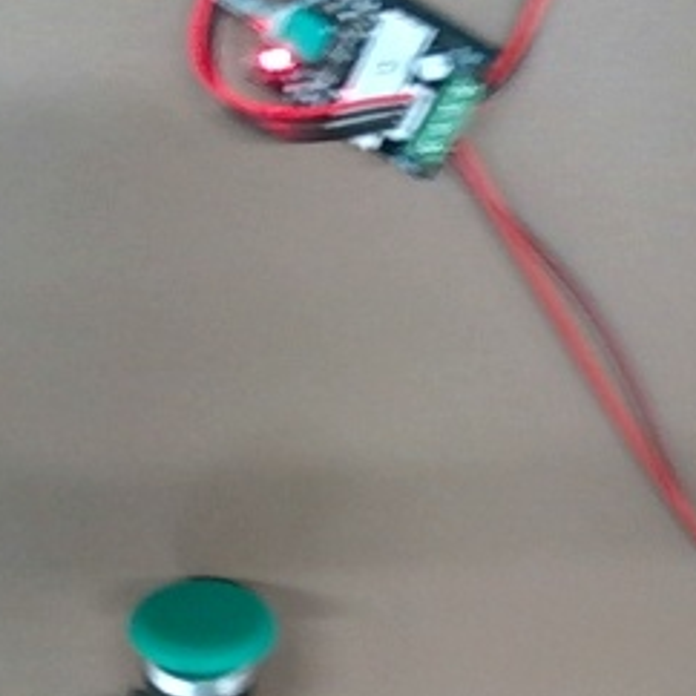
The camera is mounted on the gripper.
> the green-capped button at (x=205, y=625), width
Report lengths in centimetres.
Approximately 3.7 cm.
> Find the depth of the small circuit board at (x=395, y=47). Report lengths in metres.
About 0.256 m.
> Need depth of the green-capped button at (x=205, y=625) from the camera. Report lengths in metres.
The green-capped button at (x=205, y=625) sits about 0.292 m away.
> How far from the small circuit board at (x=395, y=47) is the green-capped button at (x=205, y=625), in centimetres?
My estimate is 15.2 cm.
